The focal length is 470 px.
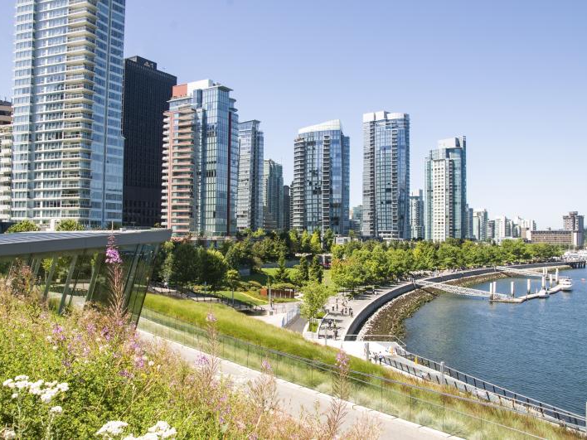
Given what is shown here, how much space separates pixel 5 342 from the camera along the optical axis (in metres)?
10.5

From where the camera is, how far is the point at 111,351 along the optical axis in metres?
9.88

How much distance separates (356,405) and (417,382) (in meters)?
4.53

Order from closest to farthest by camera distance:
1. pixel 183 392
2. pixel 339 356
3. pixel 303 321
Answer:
pixel 339 356 → pixel 183 392 → pixel 303 321

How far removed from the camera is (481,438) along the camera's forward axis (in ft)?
41.3

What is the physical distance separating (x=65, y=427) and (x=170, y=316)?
20198mm

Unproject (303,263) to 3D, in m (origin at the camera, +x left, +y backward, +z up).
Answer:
(-1.72, -78.42, -7.14)

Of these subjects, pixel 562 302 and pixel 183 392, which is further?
pixel 562 302

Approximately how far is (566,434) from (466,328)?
45.0m

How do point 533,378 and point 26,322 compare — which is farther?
point 533,378

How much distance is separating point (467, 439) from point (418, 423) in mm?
1481

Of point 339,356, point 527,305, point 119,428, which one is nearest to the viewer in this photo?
point 119,428

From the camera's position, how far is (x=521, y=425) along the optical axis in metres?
13.4

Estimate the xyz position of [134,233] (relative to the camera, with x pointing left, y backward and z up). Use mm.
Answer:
(6233, -18746, -526)

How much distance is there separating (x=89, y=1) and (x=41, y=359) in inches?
3381

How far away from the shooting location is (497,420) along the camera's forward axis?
1312 centimetres

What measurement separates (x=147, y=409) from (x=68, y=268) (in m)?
11.0

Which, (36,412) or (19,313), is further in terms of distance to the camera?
(19,313)

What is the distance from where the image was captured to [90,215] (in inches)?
3161

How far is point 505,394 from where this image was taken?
31.3 metres

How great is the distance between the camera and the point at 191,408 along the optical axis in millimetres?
8651

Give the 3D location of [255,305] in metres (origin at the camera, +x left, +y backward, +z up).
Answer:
(4.77, -60.29, -10.84)

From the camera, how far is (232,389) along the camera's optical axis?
10.3 meters
